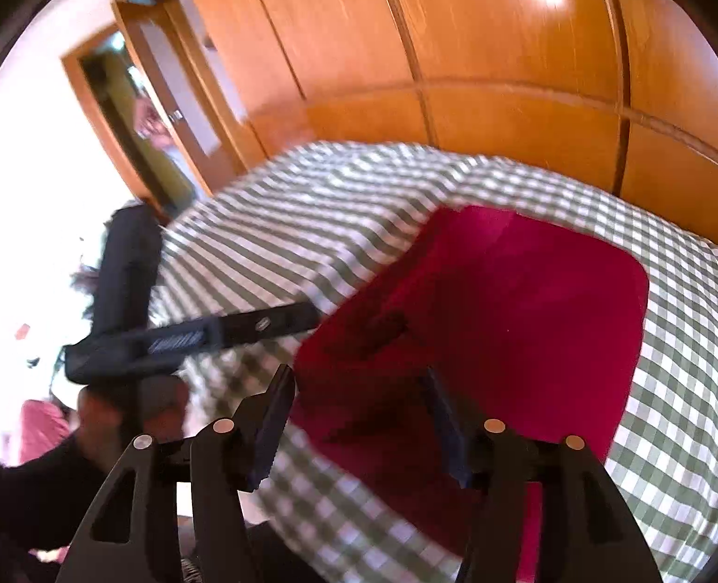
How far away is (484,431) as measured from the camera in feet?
0.23

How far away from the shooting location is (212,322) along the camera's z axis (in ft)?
0.46

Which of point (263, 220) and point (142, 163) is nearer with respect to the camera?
point (263, 220)

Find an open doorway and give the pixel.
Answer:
[127,129]

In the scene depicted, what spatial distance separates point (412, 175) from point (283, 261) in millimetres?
259

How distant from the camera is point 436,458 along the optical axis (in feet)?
0.53

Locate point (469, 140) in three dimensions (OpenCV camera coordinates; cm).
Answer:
(21.7, -29.9, 48.4)

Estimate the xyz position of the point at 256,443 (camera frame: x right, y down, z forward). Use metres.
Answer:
(-0.029, 0.043, 0.071)

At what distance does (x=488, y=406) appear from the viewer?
17.2cm

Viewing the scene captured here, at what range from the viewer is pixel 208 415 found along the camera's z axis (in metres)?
0.25

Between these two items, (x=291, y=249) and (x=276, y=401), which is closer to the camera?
(x=276, y=401)

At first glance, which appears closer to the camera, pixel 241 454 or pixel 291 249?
pixel 241 454

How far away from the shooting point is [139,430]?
129 mm

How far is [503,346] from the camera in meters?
0.20

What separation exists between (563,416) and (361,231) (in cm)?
29.3

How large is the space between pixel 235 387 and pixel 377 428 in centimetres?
16.0

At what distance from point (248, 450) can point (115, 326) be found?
0.12 meters

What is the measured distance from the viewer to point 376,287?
0.25 m
